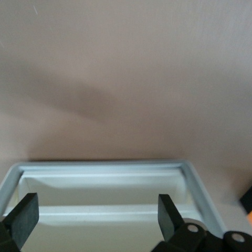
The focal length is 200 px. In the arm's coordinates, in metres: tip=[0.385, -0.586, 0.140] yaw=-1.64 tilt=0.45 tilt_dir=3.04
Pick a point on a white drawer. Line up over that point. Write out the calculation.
White drawer: pixel (99, 169)
Spot straight below the gripper: (104, 118)
Offset right in the image ≈ -0.010 m
Offset up in the image ≈ -0.080 m
Image right, in the arm's axes = (cos(yaw), sin(yaw)) = (cos(-1.64), sin(-1.64)) = (-0.069, -0.998)
Image up, in the arm's axes = (-sin(yaw), cos(yaw)) = (0.998, -0.069)
Move = offset right × image right + offset up × image up = -0.010 × (-0.069, -0.998) + (-0.080) × (0.998, -0.069) = (-0.079, 0.016) m
New position = tip + move = (0.385, -0.586) + (-0.079, 0.016) = (0.306, -0.570) m
Distance to move = √((-0.079)² + 0.016²) = 0.081 m
Lined up before moving (within 0.02 m)? 0.081 ≥ 0.02, so no
